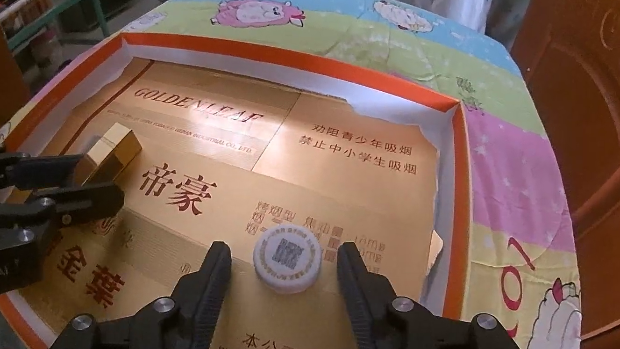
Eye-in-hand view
Prompt: How much jaw opening does the white cap require? Round it.
Response: 3 cm.

